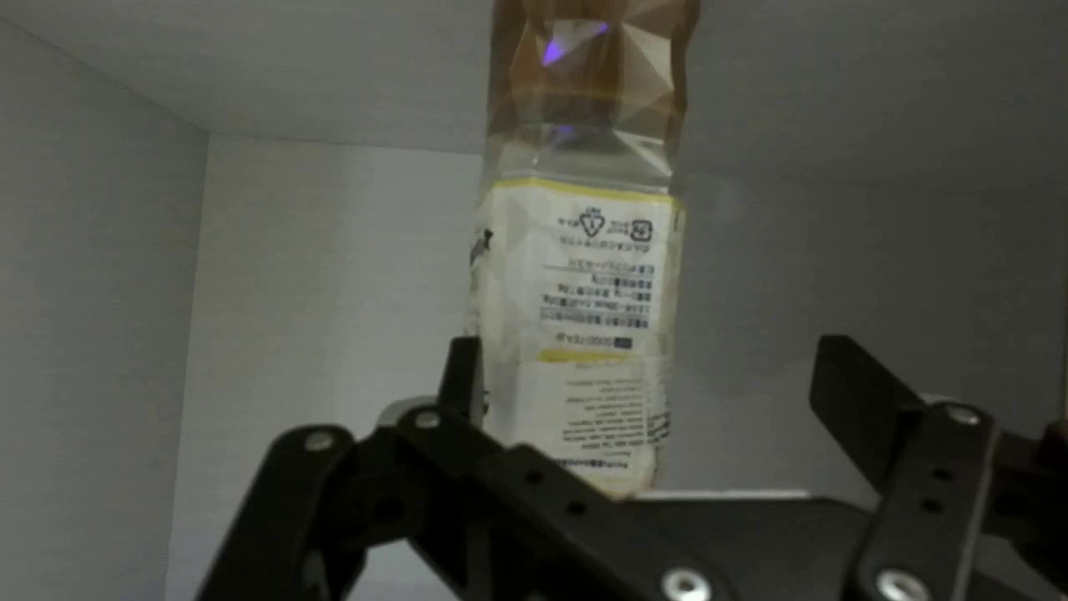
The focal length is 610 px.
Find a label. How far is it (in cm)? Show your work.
Position in the image: (576, 247)
Endpoints: (468, 327), (671, 342)
Span in pixels = sqrt((671 - 468)^2 + (342 - 327)^2) = 204 px
Real span: about 6.2 cm
Distance from the camera = focal length * real span / span in pixels = 610 * 6.2 / 204 = 18.5 cm
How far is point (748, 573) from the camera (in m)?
0.082
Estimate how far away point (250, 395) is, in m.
0.448
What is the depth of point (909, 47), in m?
0.243
